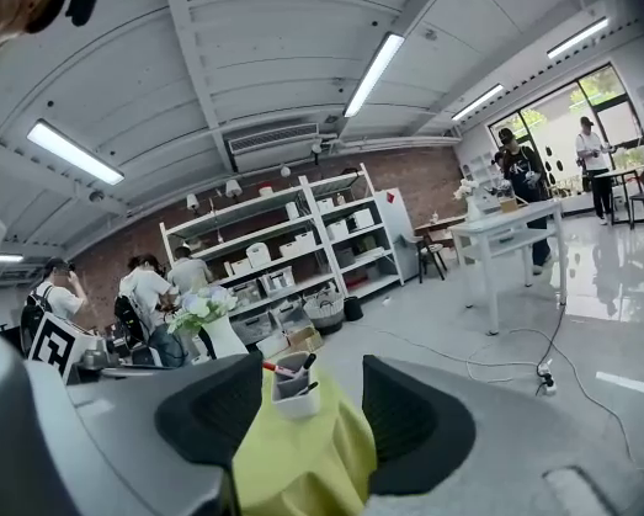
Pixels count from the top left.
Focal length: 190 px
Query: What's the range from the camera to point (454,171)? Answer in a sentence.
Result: The camera is 3.91 metres from point (454,171).
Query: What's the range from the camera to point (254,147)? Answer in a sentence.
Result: Its depth is about 2.16 metres.
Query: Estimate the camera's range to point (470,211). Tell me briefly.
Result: Approximately 1.27 metres.
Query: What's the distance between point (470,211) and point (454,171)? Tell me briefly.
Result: 3.81 metres
